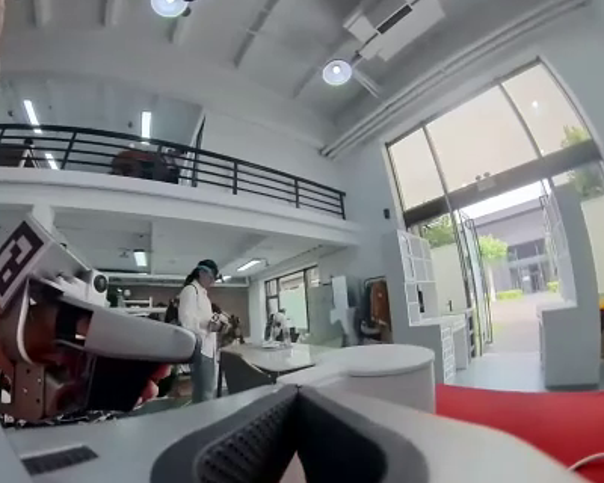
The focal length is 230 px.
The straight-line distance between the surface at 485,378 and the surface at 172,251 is 5.07 m.
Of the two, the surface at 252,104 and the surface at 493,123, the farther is the surface at 252,104.
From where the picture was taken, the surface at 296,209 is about 3.62 m away.
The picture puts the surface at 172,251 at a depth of 3.95 m.
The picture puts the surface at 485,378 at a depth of 1.76 m.
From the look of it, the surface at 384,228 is 3.89 m from the camera.
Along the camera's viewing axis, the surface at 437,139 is 3.60 m out.
